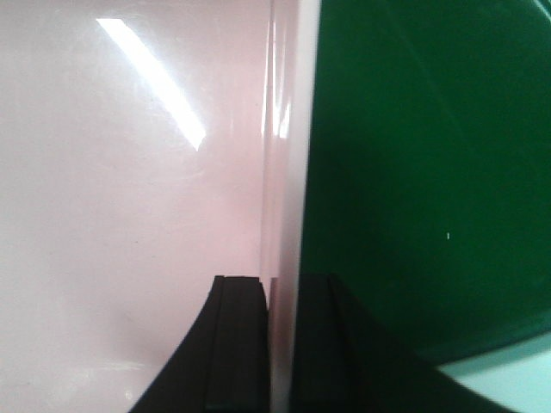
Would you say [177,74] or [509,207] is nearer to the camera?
[177,74]

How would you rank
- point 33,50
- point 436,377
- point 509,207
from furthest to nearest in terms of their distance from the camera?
point 509,207 → point 33,50 → point 436,377

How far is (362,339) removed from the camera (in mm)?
79

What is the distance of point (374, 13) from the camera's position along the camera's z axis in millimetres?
349

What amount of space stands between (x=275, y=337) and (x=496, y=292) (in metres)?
0.28

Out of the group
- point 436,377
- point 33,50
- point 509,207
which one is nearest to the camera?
point 436,377

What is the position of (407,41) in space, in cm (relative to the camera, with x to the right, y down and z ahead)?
(10.8, -12.2, 34.6)

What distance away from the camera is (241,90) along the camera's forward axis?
0.648 ft

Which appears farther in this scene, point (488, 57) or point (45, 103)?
point (488, 57)

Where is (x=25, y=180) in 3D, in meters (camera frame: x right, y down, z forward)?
(-0.111, -0.006, 0.191)

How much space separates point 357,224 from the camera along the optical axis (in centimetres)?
32.0

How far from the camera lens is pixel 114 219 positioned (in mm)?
198

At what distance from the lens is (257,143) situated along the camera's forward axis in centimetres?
20.2

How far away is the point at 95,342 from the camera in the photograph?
7.75 inches

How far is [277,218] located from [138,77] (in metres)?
0.09

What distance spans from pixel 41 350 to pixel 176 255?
73mm

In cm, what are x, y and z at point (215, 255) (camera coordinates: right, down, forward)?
(-2.8, 3.0, 20.4)

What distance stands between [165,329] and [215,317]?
121mm

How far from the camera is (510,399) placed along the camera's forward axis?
235 mm

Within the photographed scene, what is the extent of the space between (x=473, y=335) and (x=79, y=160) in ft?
0.92

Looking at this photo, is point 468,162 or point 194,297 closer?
point 194,297

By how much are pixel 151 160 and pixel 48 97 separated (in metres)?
0.05

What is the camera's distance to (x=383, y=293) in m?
0.31
